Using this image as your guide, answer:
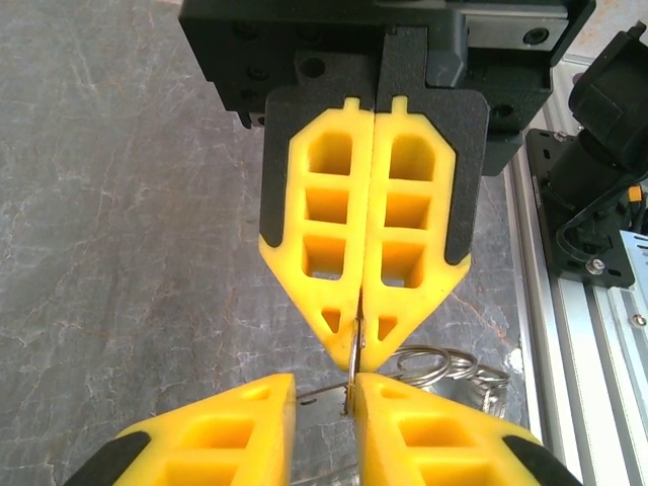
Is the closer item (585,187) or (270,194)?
(270,194)

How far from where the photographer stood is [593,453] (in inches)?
10.11

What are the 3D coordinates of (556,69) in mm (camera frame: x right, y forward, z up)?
(328, 544, 241)

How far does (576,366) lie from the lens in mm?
292

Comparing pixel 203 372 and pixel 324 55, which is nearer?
pixel 324 55

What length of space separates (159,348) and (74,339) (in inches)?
2.28

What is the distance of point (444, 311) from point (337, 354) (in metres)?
0.233

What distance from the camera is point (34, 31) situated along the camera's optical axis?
0.492 meters

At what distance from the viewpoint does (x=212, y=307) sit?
292mm

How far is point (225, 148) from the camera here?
15.57 inches

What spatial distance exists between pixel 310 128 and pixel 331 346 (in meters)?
0.052

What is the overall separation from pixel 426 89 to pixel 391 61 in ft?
0.034

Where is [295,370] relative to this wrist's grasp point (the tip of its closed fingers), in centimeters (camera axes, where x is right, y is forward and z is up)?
(-1.7, 17.7, -5.1)

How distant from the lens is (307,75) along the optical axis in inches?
4.01

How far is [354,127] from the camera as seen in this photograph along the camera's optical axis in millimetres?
92

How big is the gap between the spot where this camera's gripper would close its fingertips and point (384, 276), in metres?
0.036

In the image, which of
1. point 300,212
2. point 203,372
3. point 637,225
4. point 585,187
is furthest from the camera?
point 637,225

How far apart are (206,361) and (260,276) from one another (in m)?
0.076

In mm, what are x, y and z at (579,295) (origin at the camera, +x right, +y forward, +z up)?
(218, 330, -43)

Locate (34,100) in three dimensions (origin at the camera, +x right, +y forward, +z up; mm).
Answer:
(-298, 414, 150)

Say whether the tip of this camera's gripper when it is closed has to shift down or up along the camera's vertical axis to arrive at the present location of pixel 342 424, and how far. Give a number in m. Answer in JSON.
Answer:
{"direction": "down", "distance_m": 0.080}

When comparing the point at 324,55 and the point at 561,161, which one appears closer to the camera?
the point at 324,55

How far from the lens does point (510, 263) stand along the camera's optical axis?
0.342 meters

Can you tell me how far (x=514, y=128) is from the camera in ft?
0.427

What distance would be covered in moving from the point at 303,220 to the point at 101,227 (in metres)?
0.291

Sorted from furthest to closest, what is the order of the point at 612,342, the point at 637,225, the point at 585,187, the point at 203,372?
the point at 637,225 > the point at 585,187 > the point at 612,342 > the point at 203,372

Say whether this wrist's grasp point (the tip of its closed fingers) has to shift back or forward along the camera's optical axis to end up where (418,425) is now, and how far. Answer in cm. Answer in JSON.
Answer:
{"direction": "back", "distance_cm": 2.2}
